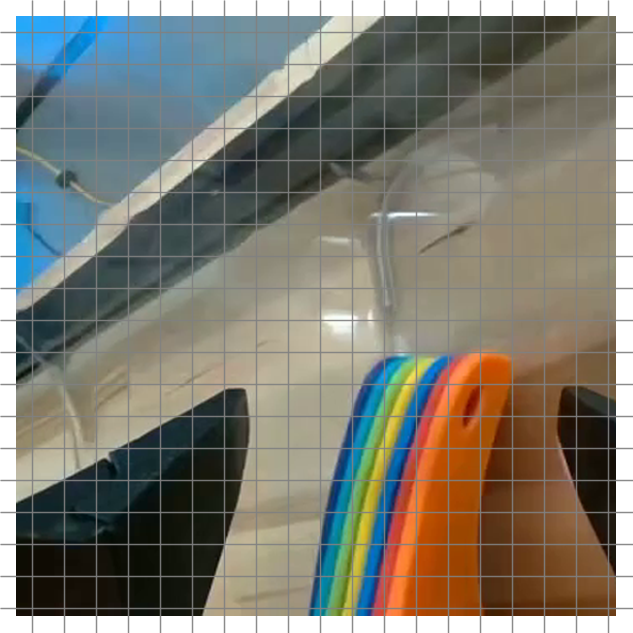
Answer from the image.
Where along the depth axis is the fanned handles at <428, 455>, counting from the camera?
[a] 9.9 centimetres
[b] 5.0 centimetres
a

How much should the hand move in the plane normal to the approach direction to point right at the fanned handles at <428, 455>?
0.3 centimetres right, 0.3 centimetres down.

